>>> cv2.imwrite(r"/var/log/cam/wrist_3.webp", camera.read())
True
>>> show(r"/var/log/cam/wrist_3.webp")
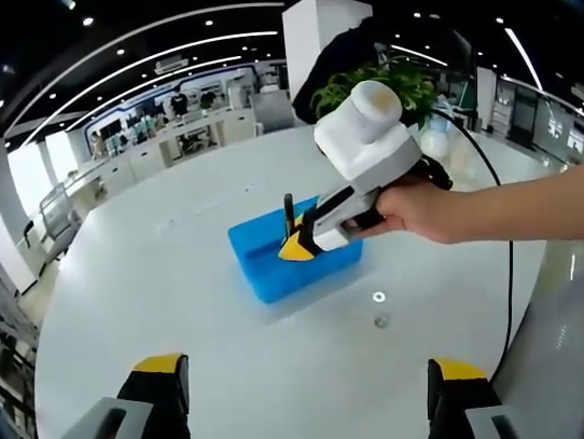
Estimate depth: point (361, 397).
~0.163 m.

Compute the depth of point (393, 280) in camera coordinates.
~0.277 m.

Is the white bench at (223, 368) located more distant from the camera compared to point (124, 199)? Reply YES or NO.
NO.

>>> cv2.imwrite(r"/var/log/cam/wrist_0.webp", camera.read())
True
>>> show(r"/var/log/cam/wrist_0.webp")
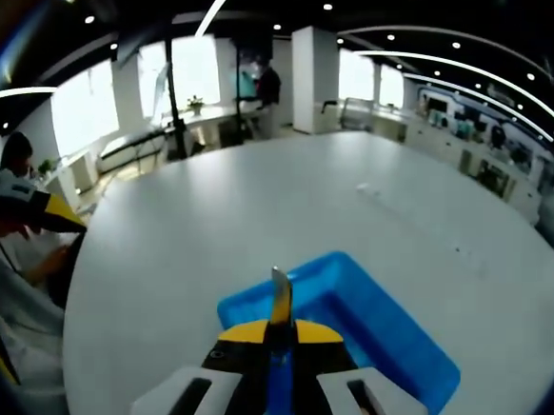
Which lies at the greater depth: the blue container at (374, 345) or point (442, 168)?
Point (442, 168).

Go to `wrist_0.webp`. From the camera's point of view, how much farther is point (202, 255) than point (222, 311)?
~0.120 m.

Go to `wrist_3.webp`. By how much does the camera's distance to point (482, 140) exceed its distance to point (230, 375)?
~0.724 m.

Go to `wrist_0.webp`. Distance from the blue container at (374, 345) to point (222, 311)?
~0.139 m.

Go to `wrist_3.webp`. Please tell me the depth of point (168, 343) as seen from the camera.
~0.237 m.

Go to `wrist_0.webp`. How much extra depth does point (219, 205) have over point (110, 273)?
~0.143 m.

